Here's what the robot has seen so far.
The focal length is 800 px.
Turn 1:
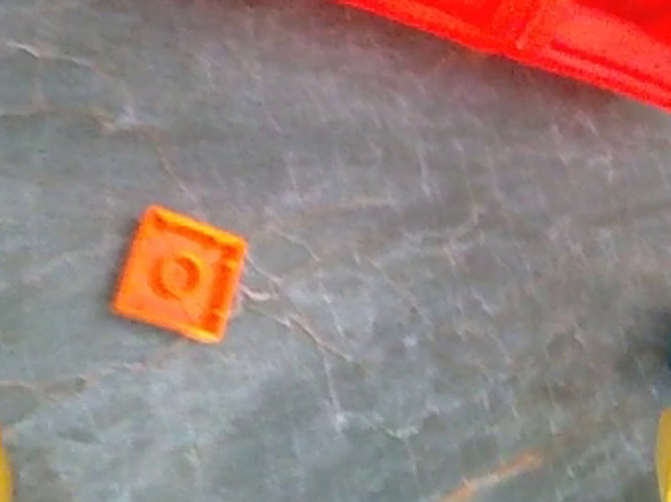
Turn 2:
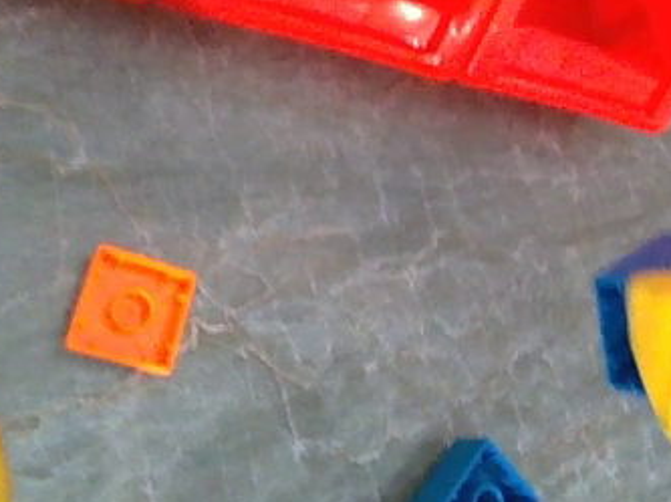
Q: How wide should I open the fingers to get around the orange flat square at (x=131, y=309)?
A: 1.4 inches
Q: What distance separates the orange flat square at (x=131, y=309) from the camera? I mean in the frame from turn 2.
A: 9.7 inches
